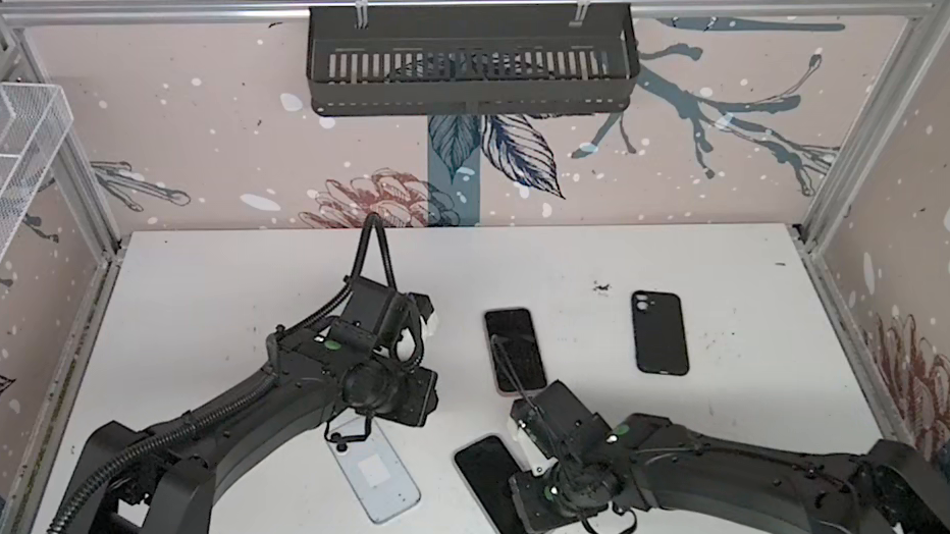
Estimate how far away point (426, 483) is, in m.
0.954
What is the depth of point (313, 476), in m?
0.955
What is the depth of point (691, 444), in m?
0.623
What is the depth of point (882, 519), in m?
0.523
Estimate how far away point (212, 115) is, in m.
1.108
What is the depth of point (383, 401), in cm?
79.0
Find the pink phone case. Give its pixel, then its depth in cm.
(518, 363), 107.8 cm
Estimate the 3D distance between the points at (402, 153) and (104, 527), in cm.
77.7
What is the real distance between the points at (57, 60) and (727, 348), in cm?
103.9
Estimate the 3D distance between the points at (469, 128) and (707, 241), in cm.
45.6
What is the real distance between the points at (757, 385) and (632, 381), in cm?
17.5
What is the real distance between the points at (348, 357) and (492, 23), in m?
0.516
